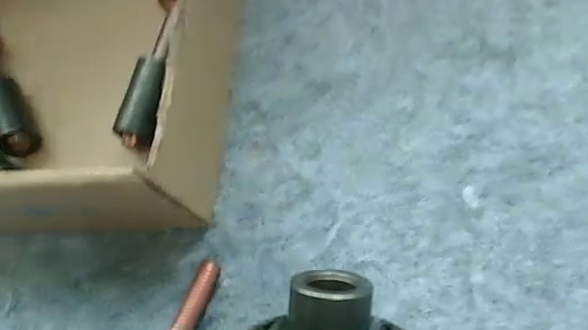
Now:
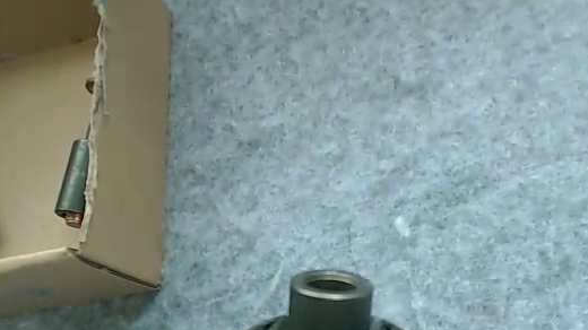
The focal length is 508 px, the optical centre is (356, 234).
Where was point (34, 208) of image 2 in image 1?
[86, 123]
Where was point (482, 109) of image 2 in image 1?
[570, 85]
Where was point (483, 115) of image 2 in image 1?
[570, 93]
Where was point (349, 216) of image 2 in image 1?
[416, 178]
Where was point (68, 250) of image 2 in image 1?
[134, 171]
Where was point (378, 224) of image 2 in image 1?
[444, 190]
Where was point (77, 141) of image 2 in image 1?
[142, 58]
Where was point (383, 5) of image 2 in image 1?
out of view
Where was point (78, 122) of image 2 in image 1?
[140, 39]
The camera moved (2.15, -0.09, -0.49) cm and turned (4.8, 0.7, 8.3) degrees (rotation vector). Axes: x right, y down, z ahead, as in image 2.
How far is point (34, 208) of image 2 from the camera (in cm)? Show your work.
In image 1: (86, 123)
Lens distortion: small
Corrected for the turn = (86, 123) rotated by (-4.8, -0.7, -8.3) degrees = (71, 206)
Disparity in x = 71 - 34 = 37 px
Pixels from centre = 71 - 356 = -285 px
Depth = (focal length * move right - pixels from centre * move ahead) / disparity = (508 * 2.15 - (-285) * (-0.49)) / 37 = (1092.2 - 139.65) / 37 = 952.55 / 37 = 25.7 cm
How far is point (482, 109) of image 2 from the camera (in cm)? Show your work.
In image 1: (570, 85)
Lens distortion: small
Corrected for the turn = (570, 85) rotated by (-4.8, -0.7, -8.3) degrees = (538, 103)
Disparity in x = 538 - 482 = 56 px
Pixels from centre = 538 - 356 = 182 px
Depth = (focal length * move right - pixels from centre * move ahead) / disparity = (508 * 2.15 - 182 * (-0.49)) / 56 = (1092.2 - (-89.18)) / 56 = 1181.38 / 56 = 21.1 cm
